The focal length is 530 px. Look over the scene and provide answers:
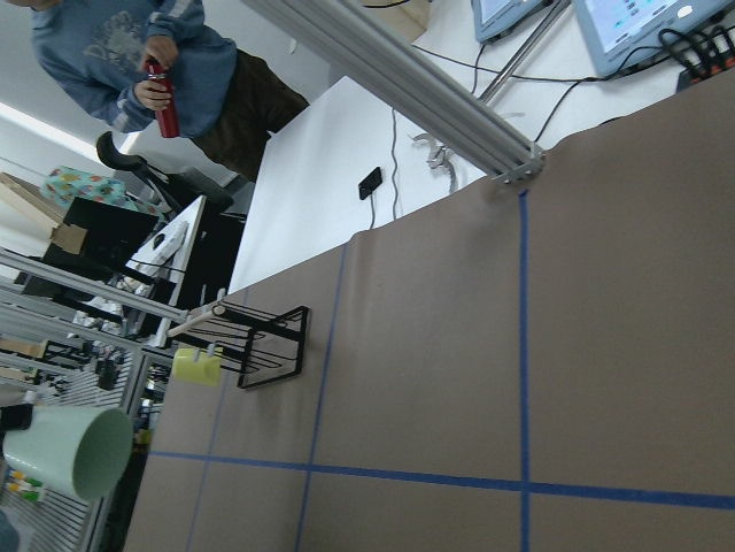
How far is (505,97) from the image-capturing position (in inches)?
37.19

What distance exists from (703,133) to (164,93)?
1435 mm

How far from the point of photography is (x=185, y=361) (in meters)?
1.003

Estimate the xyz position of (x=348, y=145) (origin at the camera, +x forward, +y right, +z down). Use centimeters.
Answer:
(137.4, -5.0, -33.3)

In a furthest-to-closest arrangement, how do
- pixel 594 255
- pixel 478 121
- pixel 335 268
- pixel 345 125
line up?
pixel 345 125
pixel 335 268
pixel 478 121
pixel 594 255

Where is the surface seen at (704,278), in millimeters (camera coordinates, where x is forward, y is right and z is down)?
(466, 297, 4)

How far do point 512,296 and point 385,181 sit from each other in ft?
1.957

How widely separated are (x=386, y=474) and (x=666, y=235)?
44.0 cm

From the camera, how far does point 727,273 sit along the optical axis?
17.82 inches

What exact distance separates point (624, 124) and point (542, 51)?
1.257 feet

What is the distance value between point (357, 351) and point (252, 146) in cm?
131.5

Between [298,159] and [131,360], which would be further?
[131,360]

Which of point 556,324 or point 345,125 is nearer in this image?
point 556,324

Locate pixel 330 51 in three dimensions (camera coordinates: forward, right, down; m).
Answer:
(0.528, -0.037, -0.222)

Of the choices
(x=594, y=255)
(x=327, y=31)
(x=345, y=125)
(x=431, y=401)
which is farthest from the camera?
(x=345, y=125)

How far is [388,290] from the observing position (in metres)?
0.833

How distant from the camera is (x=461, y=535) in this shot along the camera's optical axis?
57.2cm

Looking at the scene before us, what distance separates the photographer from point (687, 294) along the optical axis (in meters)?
0.473

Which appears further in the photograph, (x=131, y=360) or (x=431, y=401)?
(x=131, y=360)

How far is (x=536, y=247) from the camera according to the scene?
627 millimetres

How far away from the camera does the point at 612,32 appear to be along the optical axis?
75.6 cm

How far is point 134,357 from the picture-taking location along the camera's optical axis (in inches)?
80.90

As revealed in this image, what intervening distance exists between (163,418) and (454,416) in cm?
107.6
